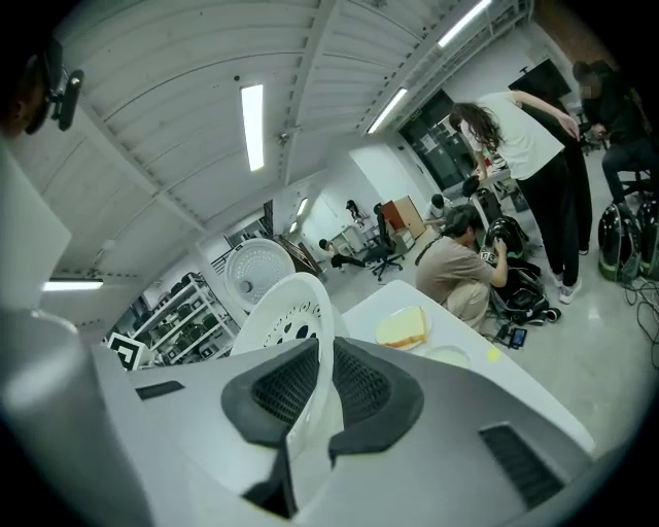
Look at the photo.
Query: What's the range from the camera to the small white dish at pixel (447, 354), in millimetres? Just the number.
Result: 201
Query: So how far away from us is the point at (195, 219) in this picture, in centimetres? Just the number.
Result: 224.1
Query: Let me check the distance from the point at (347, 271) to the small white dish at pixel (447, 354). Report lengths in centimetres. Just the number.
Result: 345.5
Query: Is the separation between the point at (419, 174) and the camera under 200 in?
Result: Yes.
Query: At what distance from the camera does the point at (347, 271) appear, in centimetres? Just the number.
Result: 364.3
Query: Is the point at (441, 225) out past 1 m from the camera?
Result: Yes.
